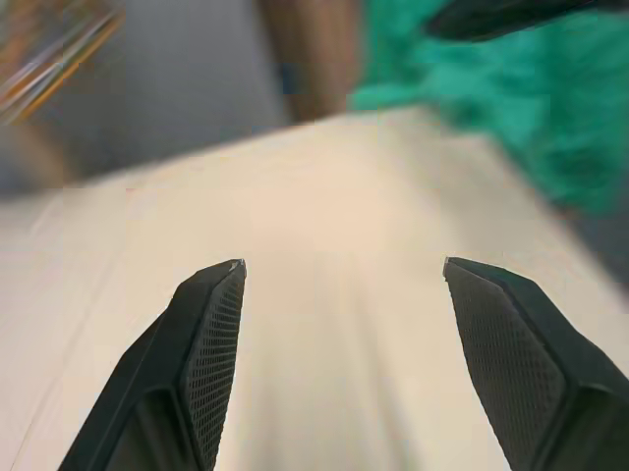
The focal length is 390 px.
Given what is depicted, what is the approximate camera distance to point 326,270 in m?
0.301

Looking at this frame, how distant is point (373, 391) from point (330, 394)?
0.083 ft

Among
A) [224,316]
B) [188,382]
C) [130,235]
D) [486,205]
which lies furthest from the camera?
[130,235]

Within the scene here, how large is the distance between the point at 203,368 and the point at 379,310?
0.664 feet

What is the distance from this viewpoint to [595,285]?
9.08 inches

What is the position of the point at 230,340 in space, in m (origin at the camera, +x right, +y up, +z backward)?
(-0.019, -0.023, -0.087)

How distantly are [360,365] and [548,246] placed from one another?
6.02 inches

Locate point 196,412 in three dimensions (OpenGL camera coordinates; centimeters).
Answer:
(-2.0, -2.9, -6.4)

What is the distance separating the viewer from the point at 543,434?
6.2cm

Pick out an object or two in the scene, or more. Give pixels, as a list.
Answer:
- teal mass (510, 107)

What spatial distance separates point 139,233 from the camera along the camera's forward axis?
0.427 m

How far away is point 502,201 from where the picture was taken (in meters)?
0.304

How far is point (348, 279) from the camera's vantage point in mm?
288

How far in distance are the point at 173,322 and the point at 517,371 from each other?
6.3 cm

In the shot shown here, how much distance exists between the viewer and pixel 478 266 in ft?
0.296

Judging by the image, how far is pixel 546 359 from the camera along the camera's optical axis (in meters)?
0.061

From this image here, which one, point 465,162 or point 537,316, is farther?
point 465,162

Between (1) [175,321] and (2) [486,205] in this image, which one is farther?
(2) [486,205]
